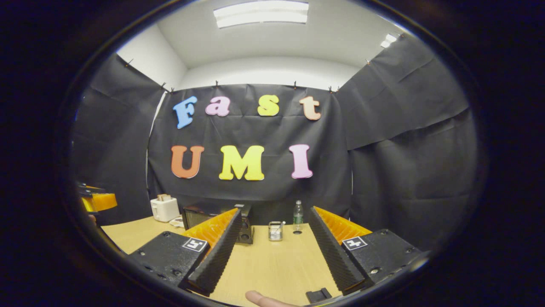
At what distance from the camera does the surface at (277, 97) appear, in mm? About 1259 millimetres from the camera.
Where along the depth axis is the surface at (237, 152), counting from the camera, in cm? Around 109.2 centimetres.
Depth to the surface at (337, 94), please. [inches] Close to 50.6 inches.
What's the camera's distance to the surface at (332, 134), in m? The surface at (332, 134) sits about 1.168 metres away.
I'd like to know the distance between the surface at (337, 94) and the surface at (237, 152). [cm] Approximately 128.0 centimetres.
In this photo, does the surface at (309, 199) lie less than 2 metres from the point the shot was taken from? yes
